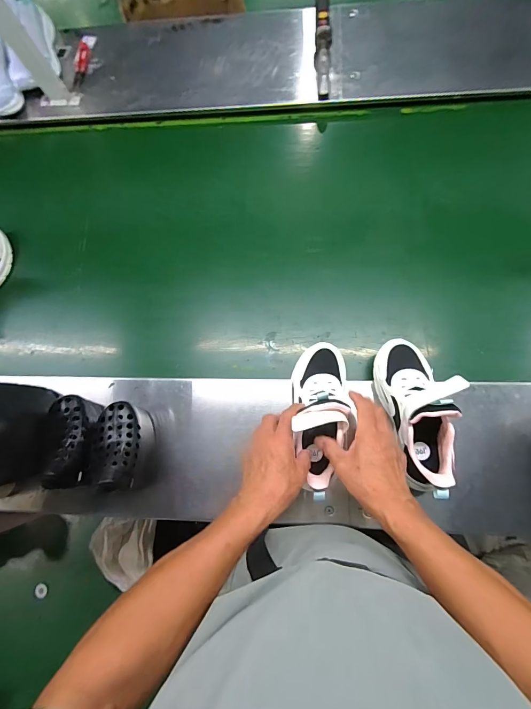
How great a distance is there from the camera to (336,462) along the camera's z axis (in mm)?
439

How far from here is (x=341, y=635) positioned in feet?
0.811

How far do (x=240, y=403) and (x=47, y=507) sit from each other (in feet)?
2.946

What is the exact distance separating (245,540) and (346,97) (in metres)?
0.807

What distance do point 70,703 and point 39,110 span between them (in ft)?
3.260

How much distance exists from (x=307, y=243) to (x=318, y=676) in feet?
1.951

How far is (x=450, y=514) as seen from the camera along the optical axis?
0.559 m

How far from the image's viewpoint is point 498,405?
0.557 meters

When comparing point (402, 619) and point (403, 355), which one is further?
point (403, 355)

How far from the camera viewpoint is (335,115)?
0.687 meters

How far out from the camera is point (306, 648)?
0.238 meters

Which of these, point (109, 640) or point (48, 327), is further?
point (48, 327)

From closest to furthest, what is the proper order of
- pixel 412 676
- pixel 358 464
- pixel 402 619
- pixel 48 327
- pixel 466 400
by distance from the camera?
pixel 412 676, pixel 402 619, pixel 358 464, pixel 466 400, pixel 48 327

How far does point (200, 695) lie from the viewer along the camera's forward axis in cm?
21.2

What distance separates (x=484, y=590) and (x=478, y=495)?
27.5 cm

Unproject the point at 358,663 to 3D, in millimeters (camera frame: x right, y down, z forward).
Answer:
(62, 204, 224)

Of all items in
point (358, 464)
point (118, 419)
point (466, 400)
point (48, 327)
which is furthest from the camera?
point (48, 327)

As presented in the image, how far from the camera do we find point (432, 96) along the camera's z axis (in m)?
0.684

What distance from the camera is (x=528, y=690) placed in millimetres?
264

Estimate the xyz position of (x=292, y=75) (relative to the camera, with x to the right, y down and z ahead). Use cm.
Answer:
(5.5, -56.5, 68.8)

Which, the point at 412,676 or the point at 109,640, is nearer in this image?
the point at 412,676

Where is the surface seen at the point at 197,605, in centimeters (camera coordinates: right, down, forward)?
(-6.5, 24.1, 32.6)

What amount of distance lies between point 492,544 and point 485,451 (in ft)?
2.718
